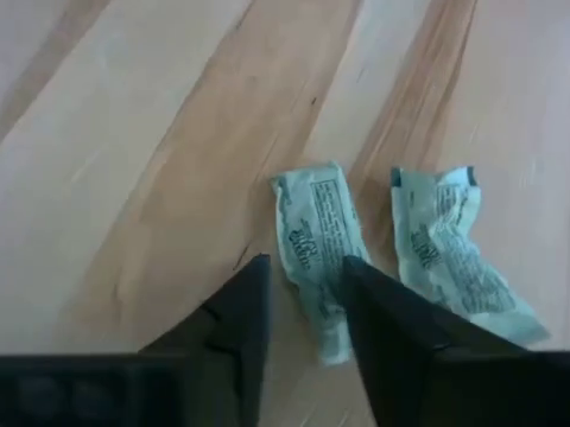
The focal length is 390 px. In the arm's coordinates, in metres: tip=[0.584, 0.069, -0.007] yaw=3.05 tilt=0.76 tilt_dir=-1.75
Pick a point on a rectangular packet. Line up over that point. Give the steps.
Rectangular packet: at (316, 218)
Spot straight below the gripper: (314, 278)
Gap right in the image: about -0.001 m
Gap up in the image: about 0.012 m
Image right, in the arm's axes = (cos(yaw), sin(yaw)) = (cos(3.05), sin(3.05)) = (-0.996, 0.091)
Image up, in the arm's axes = (-sin(yaw), cos(yaw)) = (-0.091, -0.996)
Move = gap right * image right + gap up * image up = -0.001 * (-0.996, 0.091) + 0.012 * (-0.091, -0.996) = (0.000, -0.012) m
New position = tip + move = (0.584, 0.069) + (0.000, -0.012) = (0.584, 0.057) m
Distance to move = sqrt(0.000^2 + (-0.012)^2) = 0.012 m
Lined up to begin with (within 0.02 m)? 0.012 < 0.02, so yes
